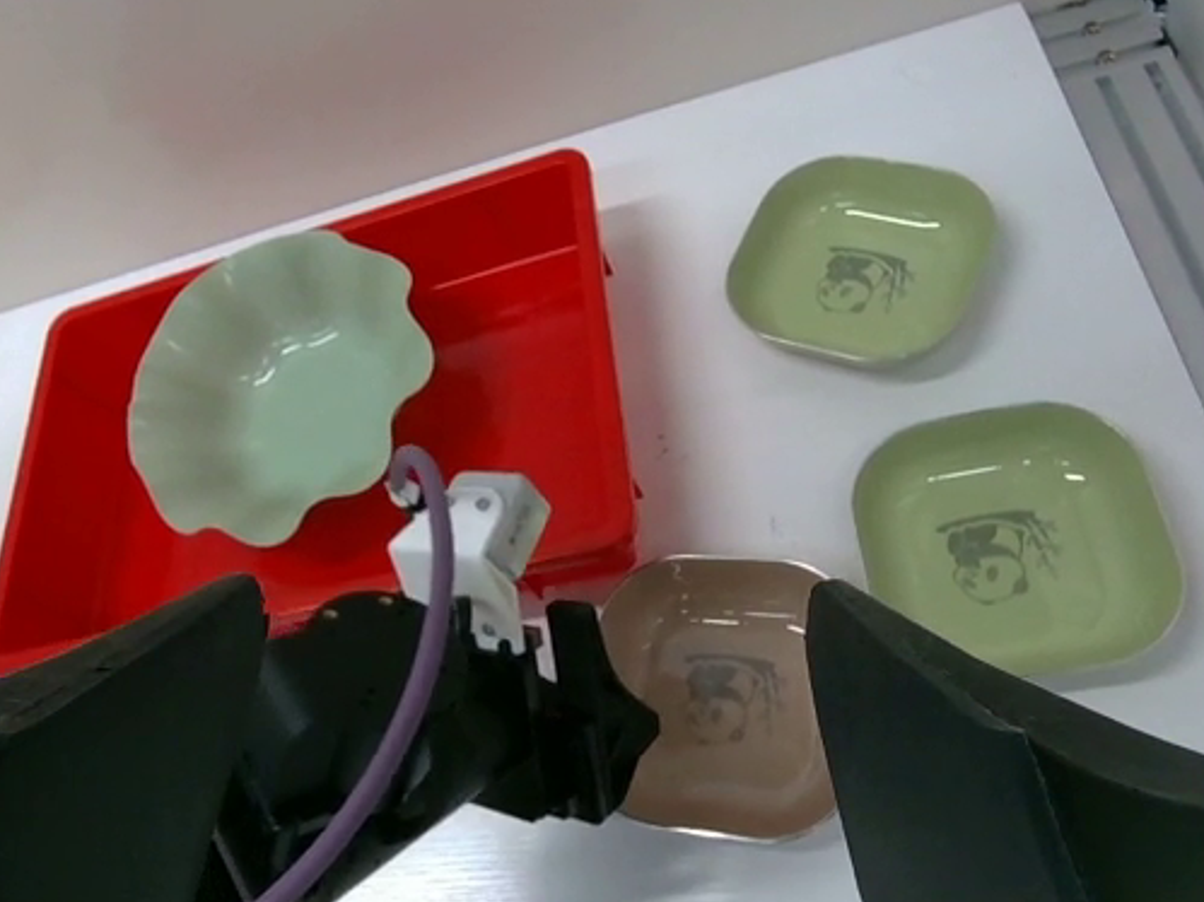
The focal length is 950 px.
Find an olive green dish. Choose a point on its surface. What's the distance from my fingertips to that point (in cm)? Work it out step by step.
Where the fingertips would meet: at (529, 600), depth ≈ 14.9 cm
Olive green dish: at (860, 261), depth ≈ 60.2 cm
Ahead = object depth − fingertip depth = 60.2 − 14.9 = 45.3 cm
Right of the fingertips ≈ 19.3 cm
Down from the fingertips ≈ -15.7 cm
Distance = √(ahead² + right² + down²) = √(45.3² + 19.3² + (-15.7)²) = 51.7 cm
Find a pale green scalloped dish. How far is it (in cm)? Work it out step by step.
Pixel: (281, 365)
Opposite edges: (208, 526), (346, 242)
Span in pixels = √((346 − 208)² + (526 − 242)²) = 316 px
Real span ≈ 21.3 cm
Depth = focal length × real span / span in pixels = 950 × 21.3 / 316 = 64.0 cm
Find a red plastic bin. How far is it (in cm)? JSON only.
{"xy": [500, 249], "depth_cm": 68.3}
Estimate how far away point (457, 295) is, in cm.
69.9
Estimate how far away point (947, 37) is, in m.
0.663
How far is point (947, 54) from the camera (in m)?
0.657
